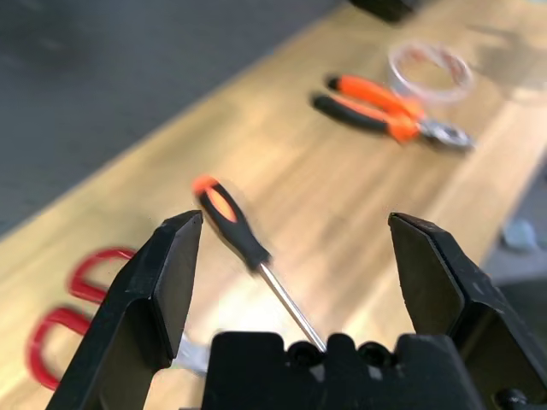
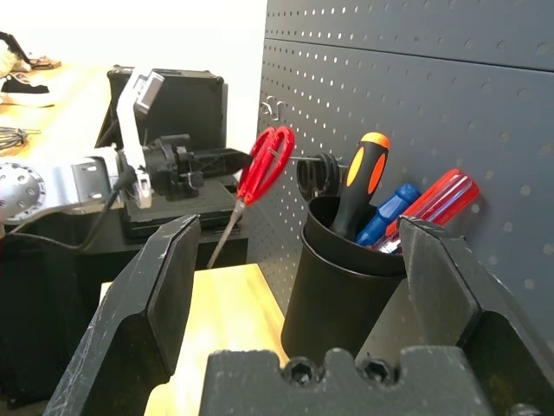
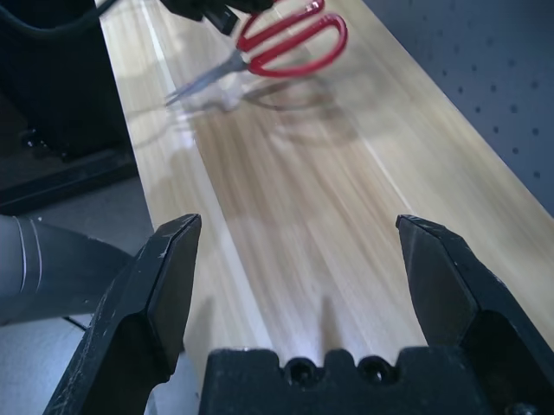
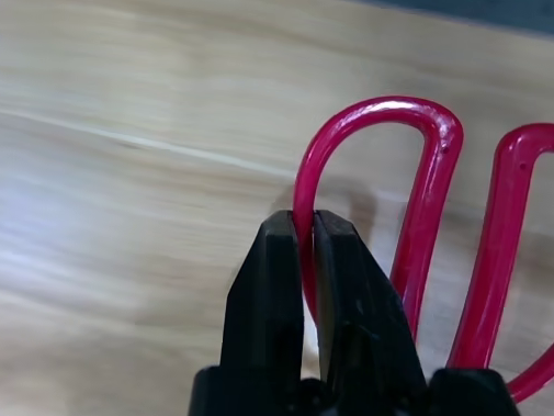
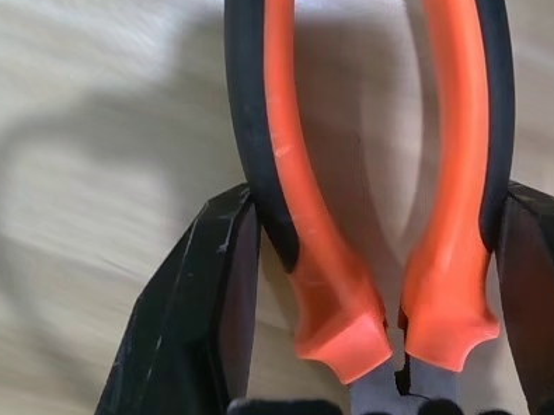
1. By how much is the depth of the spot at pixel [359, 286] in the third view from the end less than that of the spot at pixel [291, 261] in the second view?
288 millimeters
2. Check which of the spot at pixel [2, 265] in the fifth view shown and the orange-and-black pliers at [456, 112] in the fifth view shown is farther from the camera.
the spot at pixel [2, 265] in the fifth view shown
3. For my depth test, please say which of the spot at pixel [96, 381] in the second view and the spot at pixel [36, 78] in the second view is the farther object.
the spot at pixel [36, 78] in the second view
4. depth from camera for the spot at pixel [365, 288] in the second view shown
about 217 millimeters
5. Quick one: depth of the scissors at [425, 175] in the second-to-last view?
about 119 millimeters
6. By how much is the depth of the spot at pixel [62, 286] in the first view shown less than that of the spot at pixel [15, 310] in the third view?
60 millimeters
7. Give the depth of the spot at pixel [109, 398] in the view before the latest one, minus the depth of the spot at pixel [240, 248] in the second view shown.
-849 millimeters
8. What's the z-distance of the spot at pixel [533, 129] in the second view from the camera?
about 192 millimeters
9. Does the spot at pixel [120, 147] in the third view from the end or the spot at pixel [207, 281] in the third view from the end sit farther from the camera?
the spot at pixel [120, 147] in the third view from the end
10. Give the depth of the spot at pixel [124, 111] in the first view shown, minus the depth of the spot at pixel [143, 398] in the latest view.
202 millimeters
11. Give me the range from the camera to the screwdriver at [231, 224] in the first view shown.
about 254 millimeters
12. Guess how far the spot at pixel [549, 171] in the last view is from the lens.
about 121 millimeters
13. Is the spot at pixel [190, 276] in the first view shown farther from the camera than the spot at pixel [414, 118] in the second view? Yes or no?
no
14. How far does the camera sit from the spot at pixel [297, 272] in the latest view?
about 111 millimeters
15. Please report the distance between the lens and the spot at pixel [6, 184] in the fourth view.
about 187 millimeters
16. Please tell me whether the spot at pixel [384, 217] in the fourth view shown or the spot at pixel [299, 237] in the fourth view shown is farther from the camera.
the spot at pixel [384, 217] in the fourth view shown
